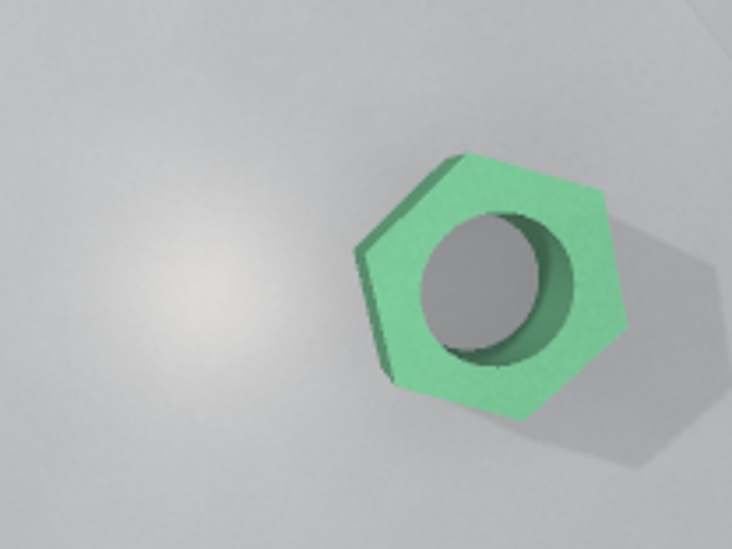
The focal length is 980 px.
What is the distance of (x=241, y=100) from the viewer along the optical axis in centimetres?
11.8

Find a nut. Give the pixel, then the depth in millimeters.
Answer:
(554, 318), 114 millimeters

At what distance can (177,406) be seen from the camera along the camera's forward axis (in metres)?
0.119

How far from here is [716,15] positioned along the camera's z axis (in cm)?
12.4

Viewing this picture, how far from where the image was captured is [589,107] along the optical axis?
123mm

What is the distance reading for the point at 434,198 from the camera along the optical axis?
0.107m

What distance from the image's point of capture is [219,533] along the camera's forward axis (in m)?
0.121

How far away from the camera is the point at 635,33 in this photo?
0.402 feet
